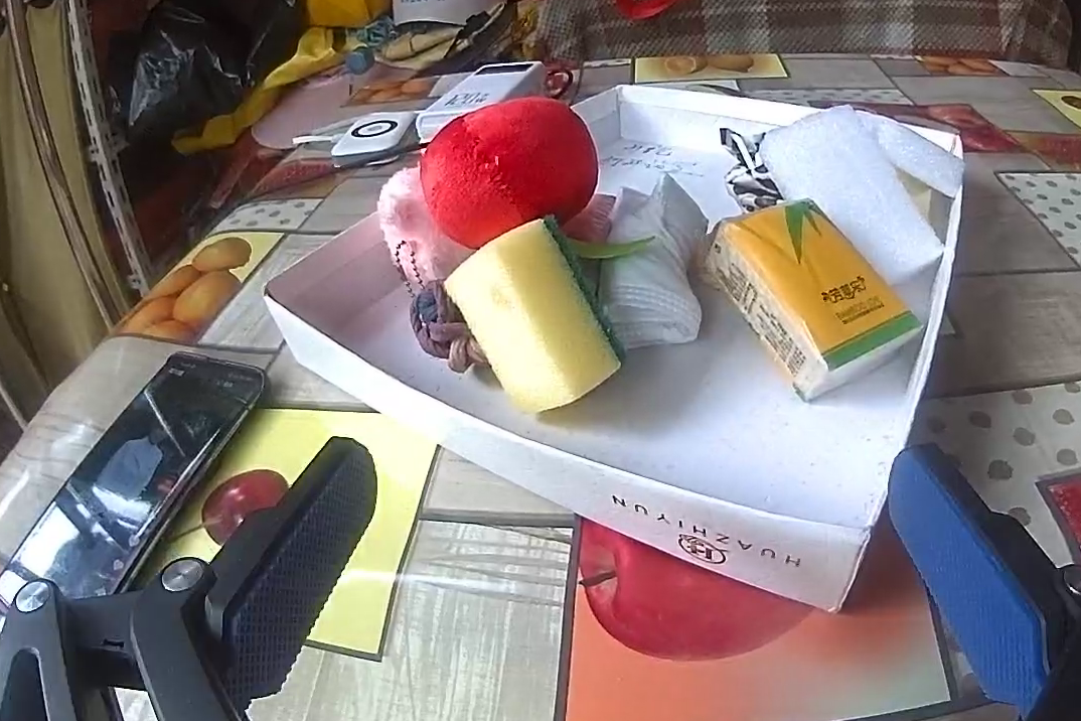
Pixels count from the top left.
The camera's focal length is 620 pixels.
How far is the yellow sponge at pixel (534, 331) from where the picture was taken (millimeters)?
197 mm
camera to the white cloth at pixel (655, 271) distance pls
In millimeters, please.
240 mm
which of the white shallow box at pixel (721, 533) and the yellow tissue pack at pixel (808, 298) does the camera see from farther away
the yellow tissue pack
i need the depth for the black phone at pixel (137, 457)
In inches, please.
7.5 in
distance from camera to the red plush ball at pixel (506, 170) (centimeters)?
19.9 cm
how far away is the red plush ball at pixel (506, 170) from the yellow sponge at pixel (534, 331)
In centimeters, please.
5.4 cm
